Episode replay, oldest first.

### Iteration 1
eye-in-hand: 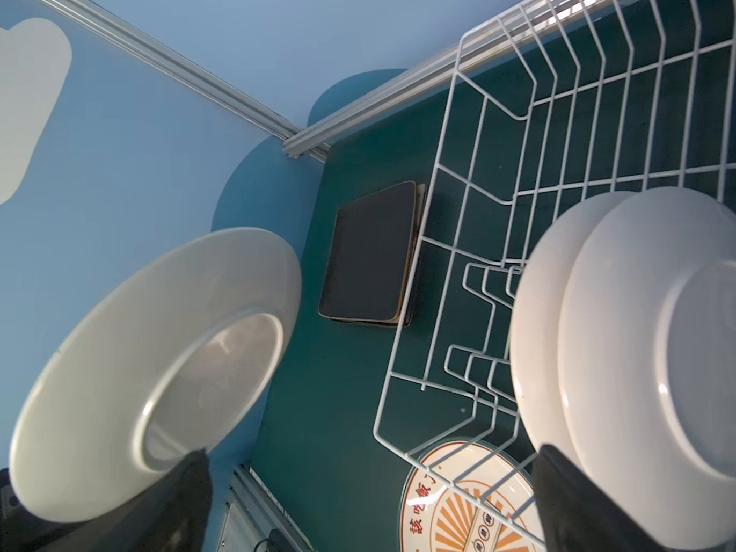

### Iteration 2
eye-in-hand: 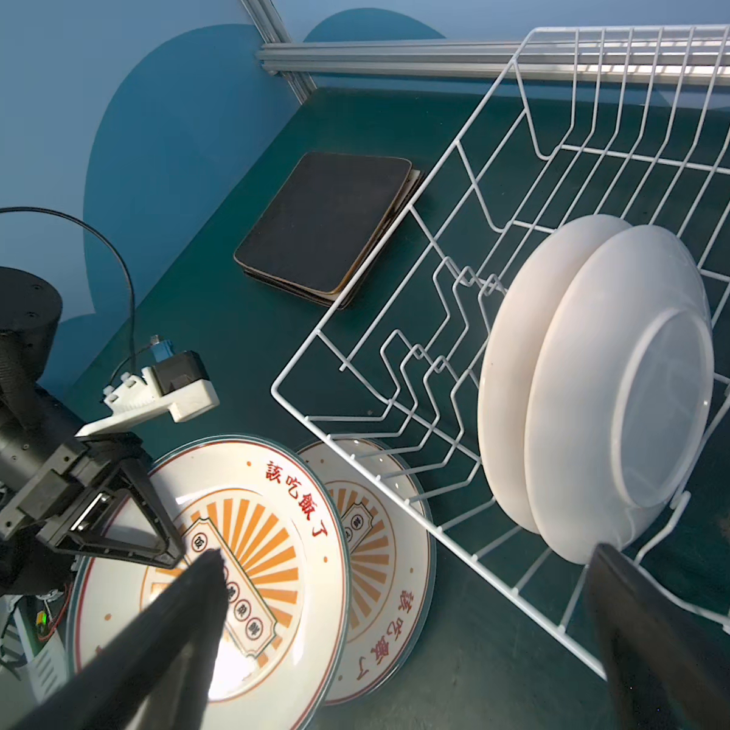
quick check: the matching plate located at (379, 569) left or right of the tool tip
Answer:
left
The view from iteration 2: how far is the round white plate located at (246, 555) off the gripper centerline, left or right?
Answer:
left: 4.3 in
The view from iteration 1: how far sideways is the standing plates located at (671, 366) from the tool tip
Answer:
right: 6.3 in
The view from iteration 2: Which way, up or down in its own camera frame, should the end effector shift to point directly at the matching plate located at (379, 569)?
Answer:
down
